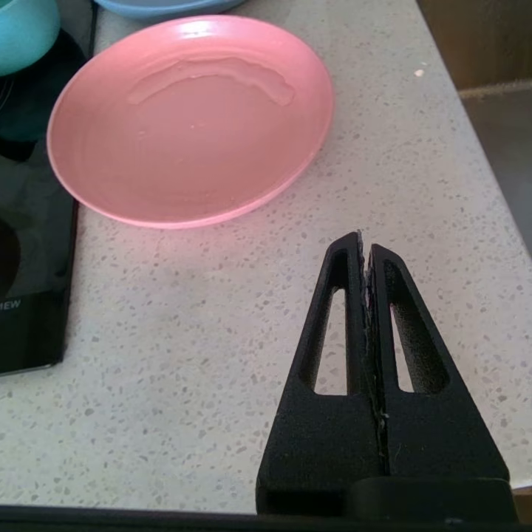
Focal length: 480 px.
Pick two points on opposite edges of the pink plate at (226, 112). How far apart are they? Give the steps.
Actual size ≈ 20.0 cm
Edges: (49, 161), (332, 84)
Size in pixels = √((332 − 49)² + (161 − 84)²) = 293 px
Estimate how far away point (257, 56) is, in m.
0.385
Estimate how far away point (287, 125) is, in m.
0.352
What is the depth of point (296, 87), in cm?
36.1
